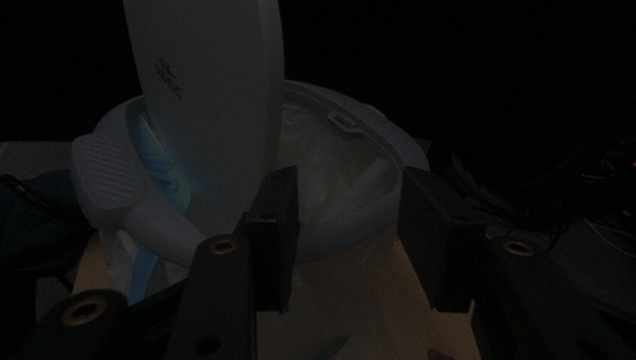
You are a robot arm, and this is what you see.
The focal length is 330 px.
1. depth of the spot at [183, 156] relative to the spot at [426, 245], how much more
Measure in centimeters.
about 11.1 centimetres
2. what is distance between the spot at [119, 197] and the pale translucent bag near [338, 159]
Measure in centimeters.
about 19.5 centimetres
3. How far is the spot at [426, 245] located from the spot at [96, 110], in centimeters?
about 149.2 centimetres
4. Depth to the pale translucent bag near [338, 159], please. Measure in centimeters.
about 30.6 centimetres
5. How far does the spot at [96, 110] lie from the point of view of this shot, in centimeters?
about 125.3 centimetres
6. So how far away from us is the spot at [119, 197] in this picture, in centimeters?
about 14.8 centimetres
